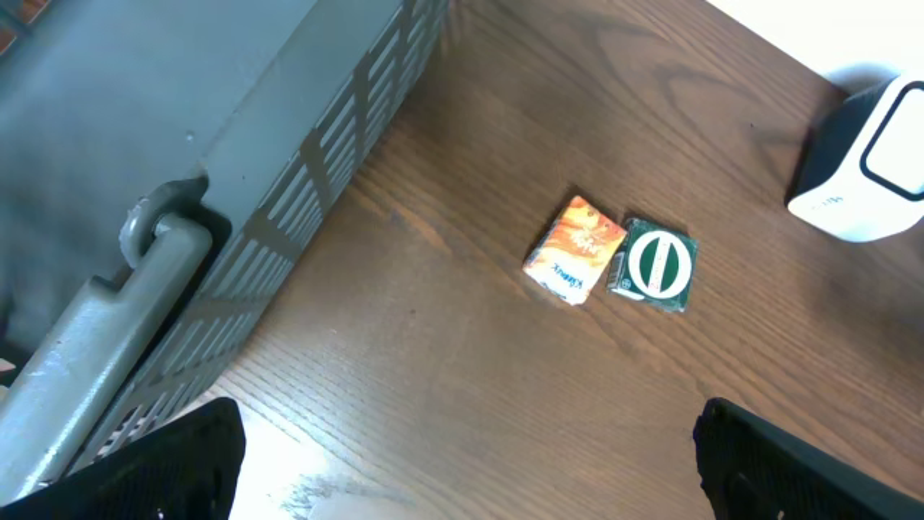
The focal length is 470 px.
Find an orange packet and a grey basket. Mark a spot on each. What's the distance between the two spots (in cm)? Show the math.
Orange packet: at (575, 250), depth: about 37.1 cm
Grey basket: at (328, 58), depth: about 18.1 cm
Difference in the image plane: about 15.6 cm
Depth difference = 37.1 - 18.1 = 19.0 cm
Straight-line distance = sqrt(difference in the image plane^2 + depth difference^2) = sqrt(15.6^2 + 19.0^2) = 24.6 cm
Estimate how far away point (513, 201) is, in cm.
40.0
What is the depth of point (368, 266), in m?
0.373
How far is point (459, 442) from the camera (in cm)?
36.8
